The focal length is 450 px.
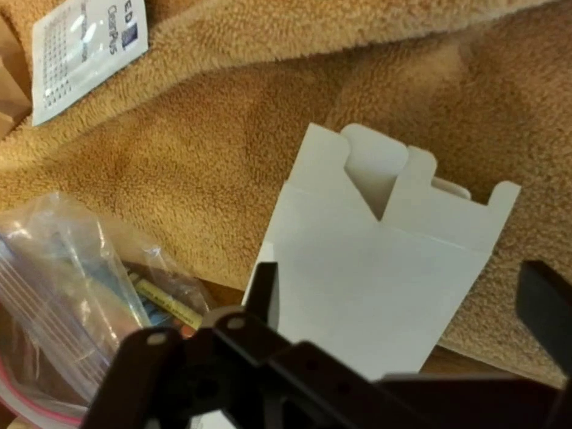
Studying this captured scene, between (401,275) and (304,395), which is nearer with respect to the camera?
(304,395)

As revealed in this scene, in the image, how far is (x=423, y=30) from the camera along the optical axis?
0.507 feet

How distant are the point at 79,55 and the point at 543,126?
20.4 centimetres

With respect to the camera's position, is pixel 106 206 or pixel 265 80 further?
pixel 106 206

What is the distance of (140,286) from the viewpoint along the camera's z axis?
0.841 feet

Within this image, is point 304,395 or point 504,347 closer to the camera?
point 304,395

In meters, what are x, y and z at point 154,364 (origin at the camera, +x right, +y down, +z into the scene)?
(-0.029, 0.033, 0.101)

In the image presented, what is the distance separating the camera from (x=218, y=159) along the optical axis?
22.4 cm

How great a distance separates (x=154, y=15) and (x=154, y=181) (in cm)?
7.9

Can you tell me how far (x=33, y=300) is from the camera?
0.212m

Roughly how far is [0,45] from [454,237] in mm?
241

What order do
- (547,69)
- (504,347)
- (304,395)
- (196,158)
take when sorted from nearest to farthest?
(304,395)
(547,69)
(504,347)
(196,158)

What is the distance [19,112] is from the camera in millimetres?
233

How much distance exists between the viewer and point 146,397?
91mm

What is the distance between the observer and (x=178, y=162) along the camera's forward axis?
0.233 meters

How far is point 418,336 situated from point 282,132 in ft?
0.358

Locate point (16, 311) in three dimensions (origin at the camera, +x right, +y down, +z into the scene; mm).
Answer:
(-122, 44, 212)

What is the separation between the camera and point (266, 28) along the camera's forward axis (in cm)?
17.0

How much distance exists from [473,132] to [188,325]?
17.7 centimetres

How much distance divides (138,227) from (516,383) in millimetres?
203

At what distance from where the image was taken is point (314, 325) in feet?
0.599

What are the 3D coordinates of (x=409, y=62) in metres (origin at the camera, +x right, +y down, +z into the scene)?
(0.051, -0.063, 0.183)

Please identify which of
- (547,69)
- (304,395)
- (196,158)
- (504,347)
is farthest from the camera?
(196,158)
